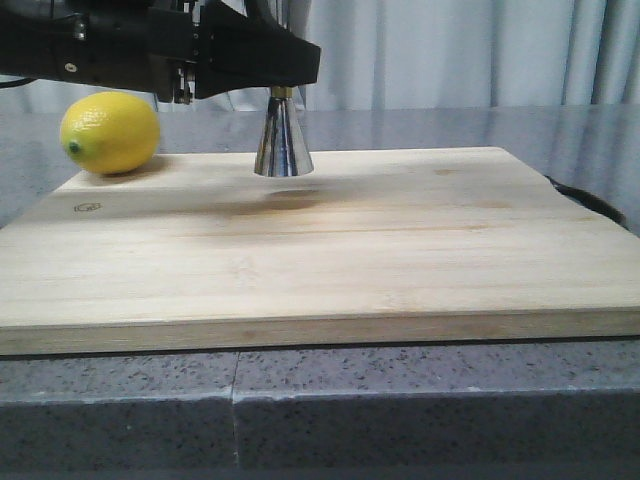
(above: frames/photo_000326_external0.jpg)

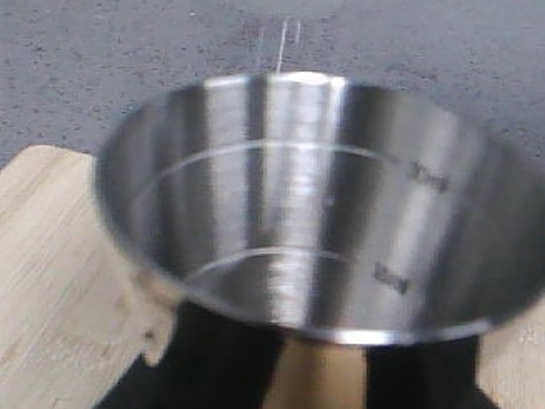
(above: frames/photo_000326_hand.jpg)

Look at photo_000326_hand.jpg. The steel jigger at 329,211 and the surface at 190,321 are 4 cm apart.
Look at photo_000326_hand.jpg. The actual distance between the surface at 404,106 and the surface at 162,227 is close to 3 cm.
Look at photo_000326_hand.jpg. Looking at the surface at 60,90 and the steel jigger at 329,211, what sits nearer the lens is the steel jigger at 329,211.
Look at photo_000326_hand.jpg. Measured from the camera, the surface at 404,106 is 10 cm away.
